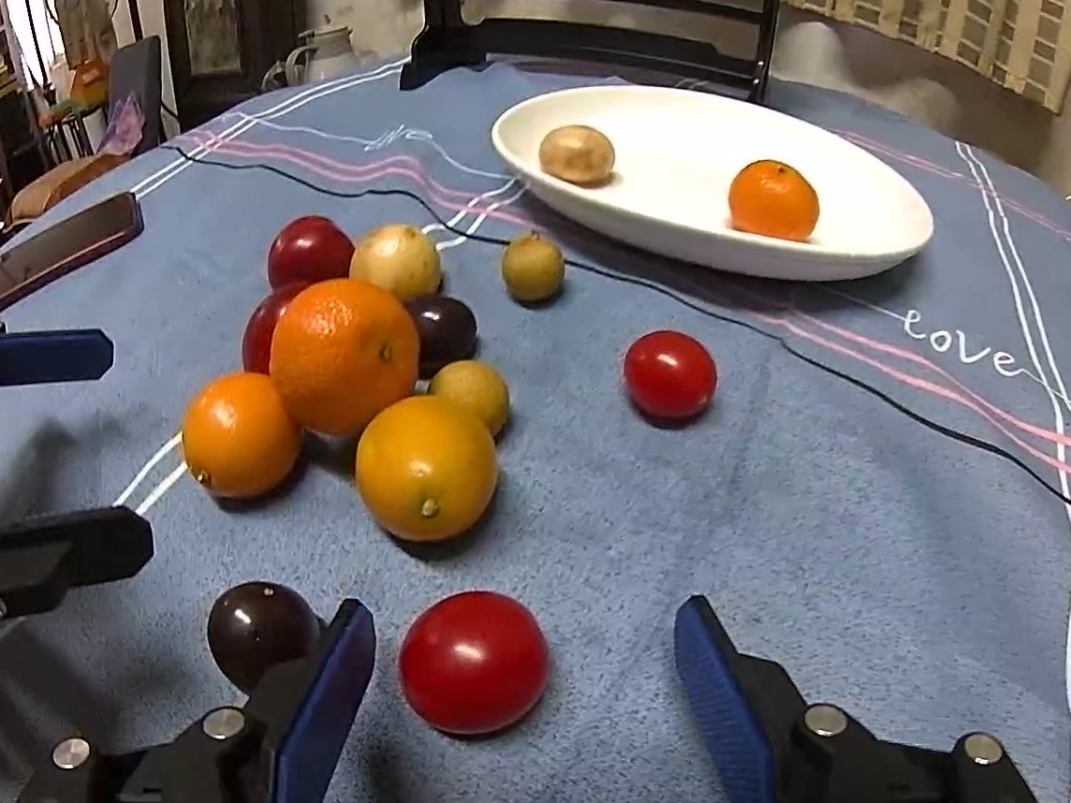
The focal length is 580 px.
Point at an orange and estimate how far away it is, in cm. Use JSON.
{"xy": [345, 346], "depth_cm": 14.0}
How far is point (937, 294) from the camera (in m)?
0.237
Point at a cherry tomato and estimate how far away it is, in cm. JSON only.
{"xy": [476, 659], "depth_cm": 10.9}
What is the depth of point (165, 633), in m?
0.132
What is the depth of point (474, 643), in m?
0.110
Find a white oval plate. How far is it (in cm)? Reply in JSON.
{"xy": [678, 143], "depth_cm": 33.9}
